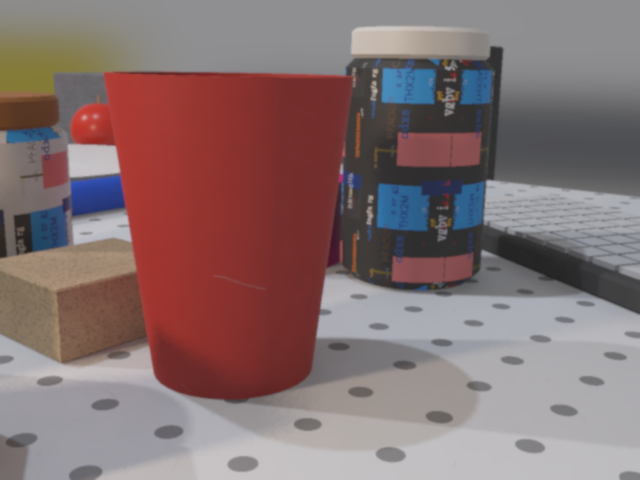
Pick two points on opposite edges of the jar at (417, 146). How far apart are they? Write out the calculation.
Actual size ≈ 13.0 cm
Opposite edges: (413, 289), (421, 27)
Size in the image = √((421 - 413)² + (289 - 27)²) = 262 px
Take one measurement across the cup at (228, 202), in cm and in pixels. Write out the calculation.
Actual size ≈ 11.1 cm
Opposite edges: (228, 72), (228, 399)
Size in the image = 399 - 72 = 327 px
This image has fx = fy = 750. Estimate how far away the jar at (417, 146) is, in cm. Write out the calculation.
Distance from the camera = focal length × actual size / size in the image = 750 × 13.0 / 262 = 37.2 cm
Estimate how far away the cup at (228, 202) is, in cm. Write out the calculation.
Distance from the camera = focal length × actual size / size in the image = 750 × 11.1 / 327 = 25.5 cm
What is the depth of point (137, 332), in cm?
31.3
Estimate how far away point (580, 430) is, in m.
0.243
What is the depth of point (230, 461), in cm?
22.0
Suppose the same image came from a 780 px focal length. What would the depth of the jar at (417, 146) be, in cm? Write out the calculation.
Distance from the camera = focal length × actual size / size in the image = 780 × 13.0 / 262 = 38.7 cm
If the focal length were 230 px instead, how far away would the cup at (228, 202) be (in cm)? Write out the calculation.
Distance from the camera = focal length × actual size / size in the image = 230 × 11.1 / 327 = 7.8 cm
